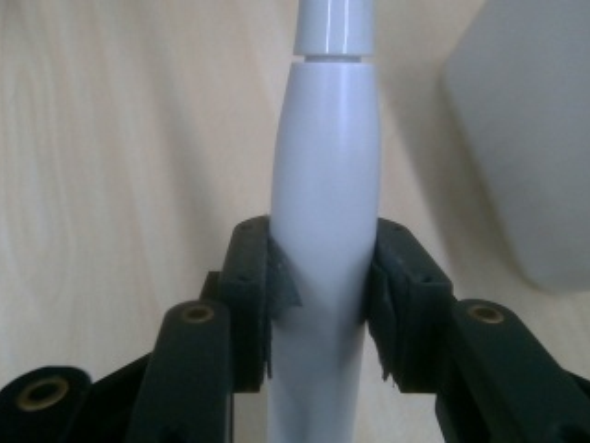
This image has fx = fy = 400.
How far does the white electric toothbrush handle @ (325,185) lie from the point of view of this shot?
8.3cm

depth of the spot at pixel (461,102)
22.1cm

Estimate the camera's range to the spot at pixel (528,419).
4.9cm

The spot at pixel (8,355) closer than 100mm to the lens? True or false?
false

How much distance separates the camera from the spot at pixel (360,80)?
8.0cm

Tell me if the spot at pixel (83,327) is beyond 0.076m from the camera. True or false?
true

